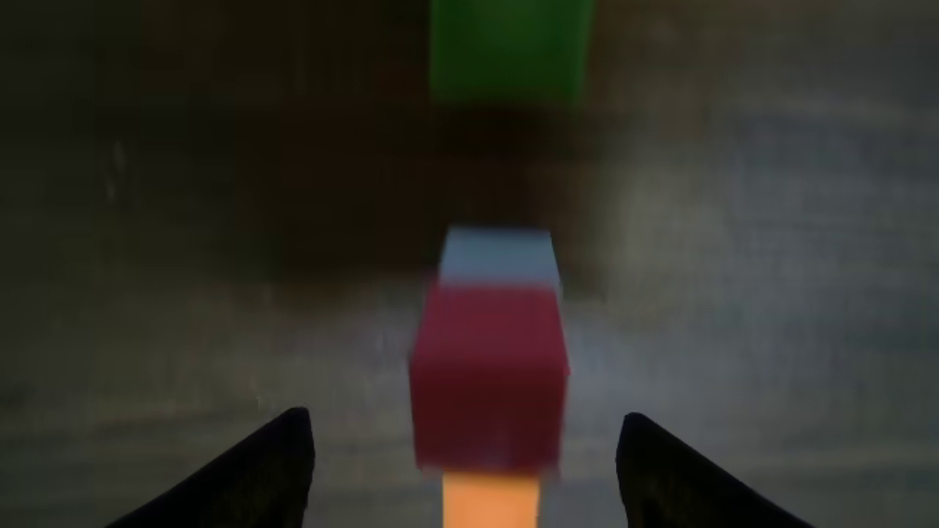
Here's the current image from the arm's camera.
(1) Does the dark red cube at pixel (487, 385) measure less than 45 millimetres in width?
Solution: Yes
(2) i need to know: does the orange cube at pixel (492, 503) go farther from the camera or closer to the camera when it's moved to the green cube at pixel (509, 52)?
Solution: Closer
(3) Given the green cube at pixel (509, 52), is the pale blue cube at pixel (499, 260) down or up from it in the picture?
Solution: Down
(4) Starting at the orange cube at pixel (492, 503) in the picture, would you move down or up to reach the dark red cube at pixel (487, 385)?
Solution: Up
(5) Thinking about the dark red cube at pixel (487, 385), would the orange cube at pixel (492, 503) need to go farther away from the camera or closer to the camera to end up in the same spot?
Solution: Closer
